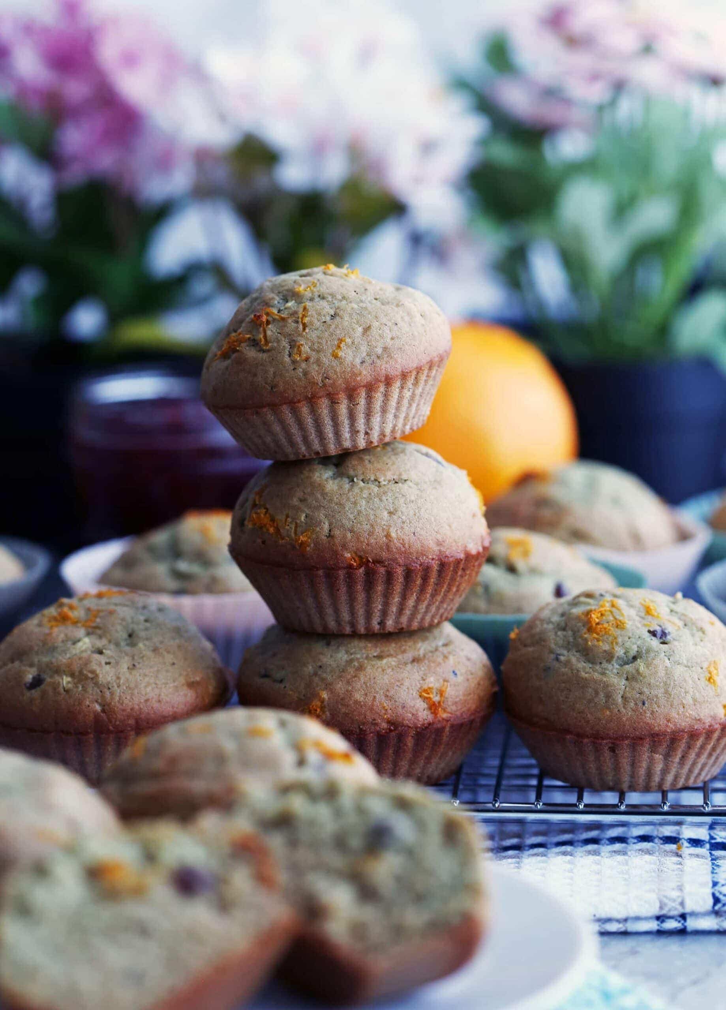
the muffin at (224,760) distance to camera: 16.8 inches
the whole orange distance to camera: 30.0 inches
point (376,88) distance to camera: 30.1 inches
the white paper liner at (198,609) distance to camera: 24.1 inches
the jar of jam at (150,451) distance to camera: 28.0 inches
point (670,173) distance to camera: 32.6 inches
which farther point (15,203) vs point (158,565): point (15,203)
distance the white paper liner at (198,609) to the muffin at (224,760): 7.4 inches
